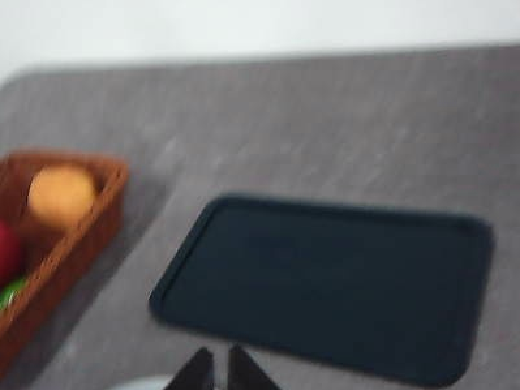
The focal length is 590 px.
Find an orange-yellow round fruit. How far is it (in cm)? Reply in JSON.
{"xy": [60, 195], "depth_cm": 58.6}
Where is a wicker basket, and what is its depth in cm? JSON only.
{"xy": [57, 258], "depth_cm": 52.5}
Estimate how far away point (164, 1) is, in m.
0.81
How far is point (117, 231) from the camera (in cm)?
62.2
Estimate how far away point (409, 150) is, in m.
0.58
